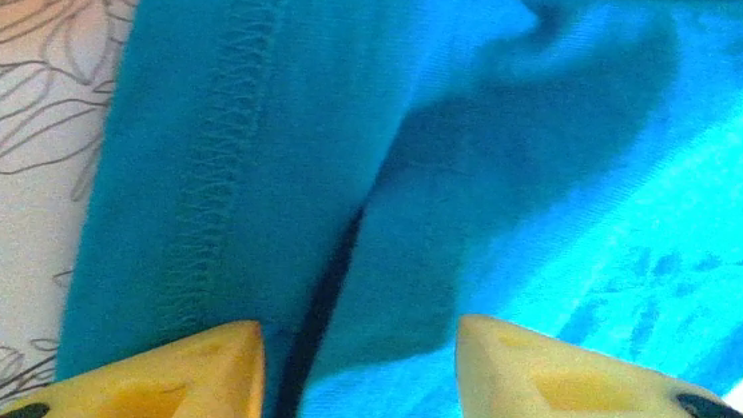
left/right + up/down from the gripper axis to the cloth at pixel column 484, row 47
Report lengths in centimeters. right 2.5 and up 4.5
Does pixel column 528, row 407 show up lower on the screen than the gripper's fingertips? yes
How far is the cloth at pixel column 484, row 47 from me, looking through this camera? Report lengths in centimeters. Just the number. 10.5
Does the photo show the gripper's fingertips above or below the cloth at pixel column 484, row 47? below
